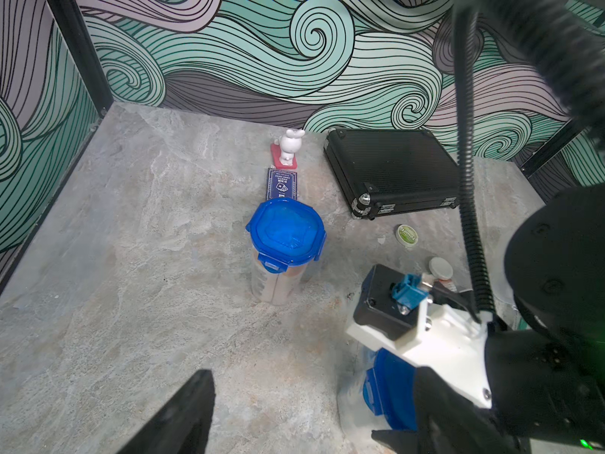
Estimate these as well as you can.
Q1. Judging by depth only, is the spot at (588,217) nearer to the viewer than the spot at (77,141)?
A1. Yes

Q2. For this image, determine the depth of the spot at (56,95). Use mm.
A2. 444

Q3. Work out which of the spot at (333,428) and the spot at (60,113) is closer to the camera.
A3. spot at (333,428)

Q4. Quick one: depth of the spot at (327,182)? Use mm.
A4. 546

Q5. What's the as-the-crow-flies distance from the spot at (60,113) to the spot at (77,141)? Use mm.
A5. 54

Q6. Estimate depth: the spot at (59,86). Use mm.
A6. 449

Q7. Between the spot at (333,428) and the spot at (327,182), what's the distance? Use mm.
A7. 399

